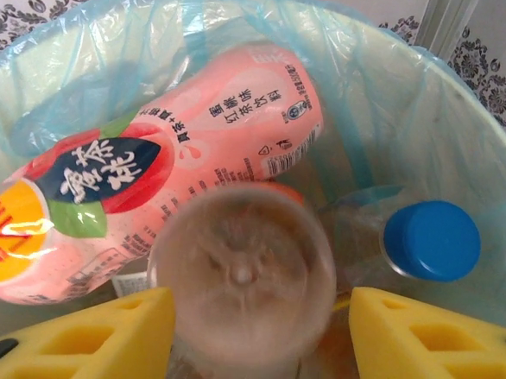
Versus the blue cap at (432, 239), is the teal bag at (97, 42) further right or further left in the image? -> left
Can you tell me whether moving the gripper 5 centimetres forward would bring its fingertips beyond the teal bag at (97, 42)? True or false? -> false
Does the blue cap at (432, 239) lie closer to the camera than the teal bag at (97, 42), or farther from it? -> closer
